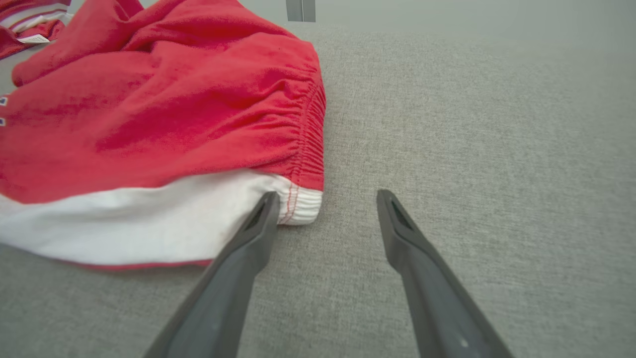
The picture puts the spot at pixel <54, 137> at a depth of 136mm.
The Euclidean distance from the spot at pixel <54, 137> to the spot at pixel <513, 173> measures 269mm.
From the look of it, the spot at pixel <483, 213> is 125mm from the camera.
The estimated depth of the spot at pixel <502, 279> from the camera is 107mm.
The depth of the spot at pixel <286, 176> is 114mm.
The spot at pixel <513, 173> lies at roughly 140mm from the camera.
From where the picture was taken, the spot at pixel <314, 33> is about 281mm away.
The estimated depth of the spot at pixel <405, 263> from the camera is 77mm.
